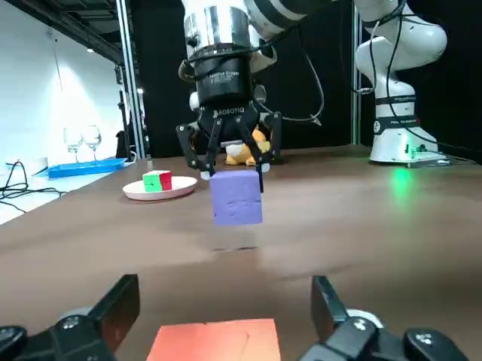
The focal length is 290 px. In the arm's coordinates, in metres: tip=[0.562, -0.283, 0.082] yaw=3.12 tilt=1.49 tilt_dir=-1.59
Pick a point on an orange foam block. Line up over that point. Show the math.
Orange foam block: at (246, 340)
Going straight down, the gripper lands at: (230, 317)
Offset right in the image: about 0.008 m
Offset up in the image: about -0.018 m
Image right, in the arm's axes = (cos(yaw), sin(yaw)) = (cos(3.12), sin(3.12)) = (-1.000, 0.022)
Image up, in the arm's axes = (-sin(yaw), cos(yaw)) = (-0.022, -1.000)
Move = offset right * image right + offset up * image up = 0.008 * (-1.000, 0.022) + (-0.018) * (-0.022, -1.000) = (-0.008, 0.018) m
Target = tip + move = (0.562, -0.283) + (-0.008, 0.018) = (0.554, -0.265) m
Length of the move = sqrt((-0.008)^2 + 0.018^2) = 0.01970 m
Lined up before the move (within 0.02 m)? 0.01970 < 0.02, so yes
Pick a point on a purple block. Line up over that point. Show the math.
Purple block: at (235, 188)
Going straight down, the gripper lands at: (230, 317)
Offset right in the image: about -0.002 m
Offset up in the image: about 0.177 m
Image right, in the arm's axes = (cos(yaw), sin(yaw)) = (cos(3.12), sin(3.12)) = (-1.000, 0.022)
Image up, in the arm's axes = (-sin(yaw), cos(yaw)) = (-0.022, -1.000)
Move = offset right * image right + offset up * image up = -0.002 * (-1.000, 0.022) + 0.177 * (-0.022, -1.000) = (-0.002, -0.177) m
Target = tip + move = (0.562, -0.283) + (-0.002, -0.177) = (0.560, -0.460) m
Length of the move = sqrt((-0.002)^2 + (-0.177)^2) = 0.177 m
Lined up before the move (within 0.02 m)? 0.177 >= 0.02, so no
